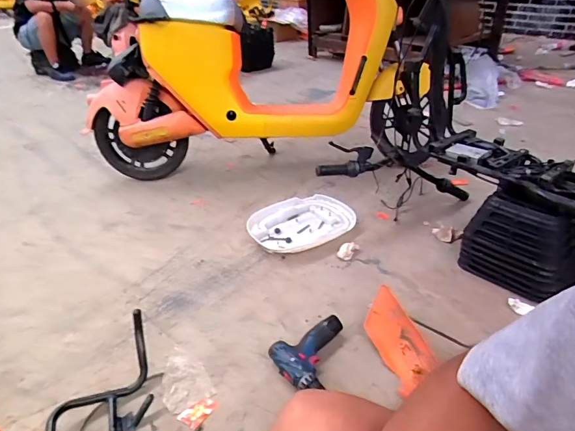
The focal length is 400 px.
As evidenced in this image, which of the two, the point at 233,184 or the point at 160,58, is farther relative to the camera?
the point at 233,184

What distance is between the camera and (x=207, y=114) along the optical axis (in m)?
1.524

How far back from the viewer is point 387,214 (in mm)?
1365

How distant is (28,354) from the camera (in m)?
0.978

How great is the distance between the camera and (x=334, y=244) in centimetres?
124.7

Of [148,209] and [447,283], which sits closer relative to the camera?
[447,283]

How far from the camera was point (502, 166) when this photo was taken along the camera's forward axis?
3.397 ft

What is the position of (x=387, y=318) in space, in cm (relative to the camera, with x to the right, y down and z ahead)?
(24.2, 24.9, 95.2)

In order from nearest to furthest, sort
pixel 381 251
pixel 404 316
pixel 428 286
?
1. pixel 404 316
2. pixel 428 286
3. pixel 381 251

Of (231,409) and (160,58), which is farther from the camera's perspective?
(160,58)

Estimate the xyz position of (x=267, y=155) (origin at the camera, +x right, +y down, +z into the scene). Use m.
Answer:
(-0.091, -0.274, 1.838)

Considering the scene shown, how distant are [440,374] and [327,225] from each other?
971mm

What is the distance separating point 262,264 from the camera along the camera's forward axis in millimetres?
1199

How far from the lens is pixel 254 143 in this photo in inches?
74.31

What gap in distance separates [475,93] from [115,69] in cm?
194.2

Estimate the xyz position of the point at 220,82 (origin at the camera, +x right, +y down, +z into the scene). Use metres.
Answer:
(-0.240, -0.483, 1.482)

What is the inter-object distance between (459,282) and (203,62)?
111.9cm

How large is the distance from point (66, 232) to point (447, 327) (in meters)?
1.239

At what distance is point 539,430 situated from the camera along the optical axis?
0.281 m

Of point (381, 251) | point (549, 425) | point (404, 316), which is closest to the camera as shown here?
point (549, 425)

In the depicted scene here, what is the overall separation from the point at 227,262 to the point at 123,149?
730 millimetres

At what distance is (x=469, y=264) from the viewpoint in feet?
3.661

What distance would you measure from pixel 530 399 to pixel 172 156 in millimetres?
1564
